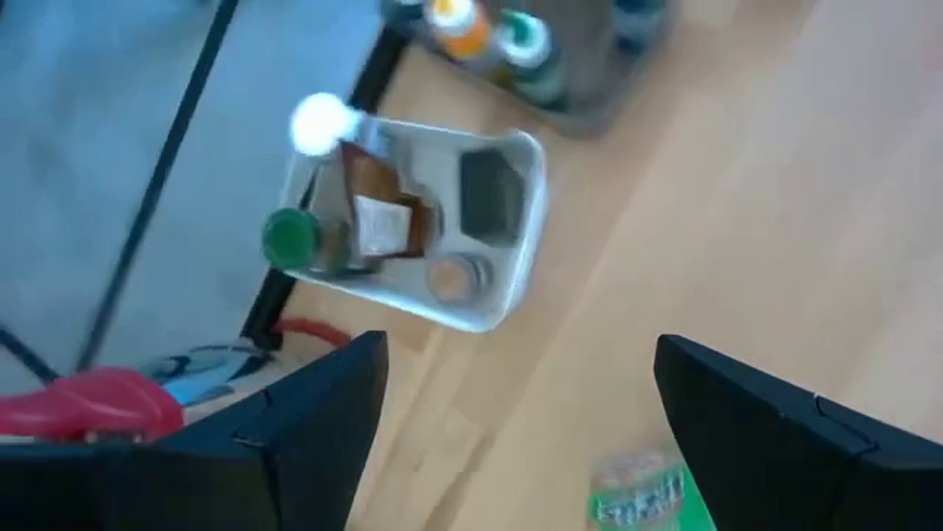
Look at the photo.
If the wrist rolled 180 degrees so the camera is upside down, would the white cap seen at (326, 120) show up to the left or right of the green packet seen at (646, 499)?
Right.
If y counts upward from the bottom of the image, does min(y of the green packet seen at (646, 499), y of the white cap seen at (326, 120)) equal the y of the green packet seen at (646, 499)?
Yes.
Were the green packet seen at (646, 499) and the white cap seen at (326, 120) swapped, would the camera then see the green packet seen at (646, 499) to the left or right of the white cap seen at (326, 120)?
Left.
